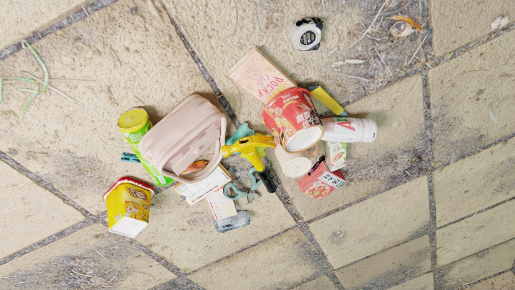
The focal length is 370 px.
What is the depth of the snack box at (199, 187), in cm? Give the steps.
Edge pixels: (181, 197), (226, 169)
Physical span across the line of sight ≈ 14.9 cm
Span in the image = √((226 − 181)² + (197 − 169)²) = 53 px
Depth = focal length × physical span / span in the image = 370 × 14.9 / 53 = 104.0 cm
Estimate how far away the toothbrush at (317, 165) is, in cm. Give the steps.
Edge pixels: (325, 157), (307, 174)
Physical span across the line of sight ≈ 7.0 cm
Span in the image = √((325 − 307)² + (174 − 157)²) = 25 px
Depth = focal length × physical span / span in the image = 370 × 7.0 / 25 = 103.6 cm
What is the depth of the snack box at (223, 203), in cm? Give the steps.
Edge pixels: (216, 190), (227, 217)
Physical span across the line of sight ≈ 9.2 cm
Span in the image = √((227 − 216)² + (217 − 190)²) = 29 px
Depth = focal length × physical span / span in the image = 370 × 9.2 / 29 = 117.4 cm
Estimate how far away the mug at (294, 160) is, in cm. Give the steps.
Edge pixels: (275, 153), (317, 153)
Physical span across the line of sight ≈ 11.5 cm
Span in the image = 317 − 275 = 42 px
Depth = focal length × physical span / span in the image = 370 × 11.5 / 42 = 101.3 cm
